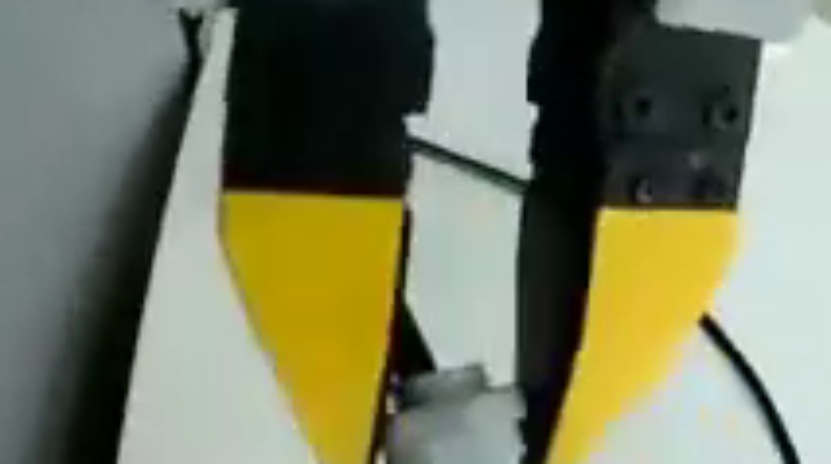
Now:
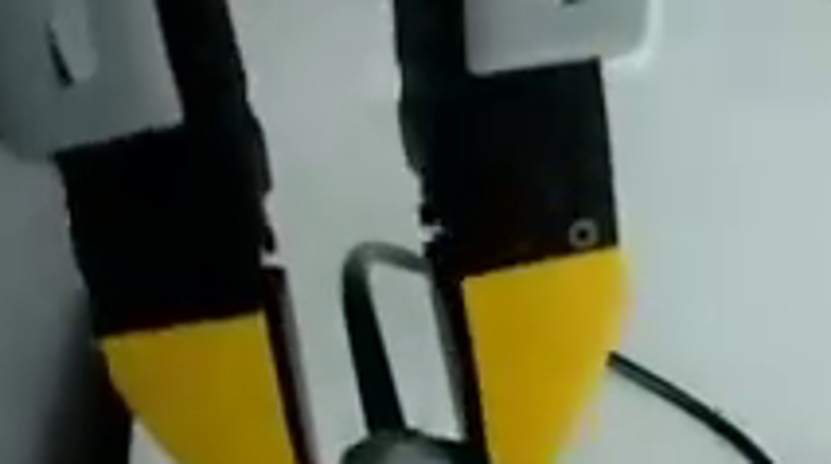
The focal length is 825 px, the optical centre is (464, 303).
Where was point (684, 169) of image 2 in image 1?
hidden
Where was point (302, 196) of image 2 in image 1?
hidden
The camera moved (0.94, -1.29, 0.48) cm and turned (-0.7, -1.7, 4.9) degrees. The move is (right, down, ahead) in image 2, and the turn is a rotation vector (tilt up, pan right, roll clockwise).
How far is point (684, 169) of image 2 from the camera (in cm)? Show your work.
Same point in image 1: hidden, so can't triangulate
Depth ≈ 41.3 cm
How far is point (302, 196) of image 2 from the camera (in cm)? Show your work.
Same point in image 1: hidden, so can't triangulate
Depth ≈ 31.0 cm
